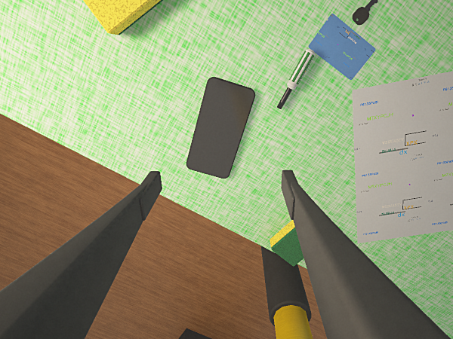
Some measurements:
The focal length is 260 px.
how much to move the arm left or right and up or down so it lines up with the key
A: 18 cm to the left, then 11 cm up
B: 18 cm to the left, then 11 cm down
C: 18 cm to the right, then 11 cm down
D: 18 cm to the right, then 11 cm up
D

Find the gripper displacement, left-right and up-down in the camera view, that aligns it with the card.
A: 16 cm to the right, then 7 cm up
B: 16 cm to the left, then 7 cm down
C: 16 cm to the right, then 7 cm down
D: 16 cm to the left, then 7 cm up
A

Would the key remain out ahead of the end effector after it moves 50 cm forward?
A: No
B: Yes
A

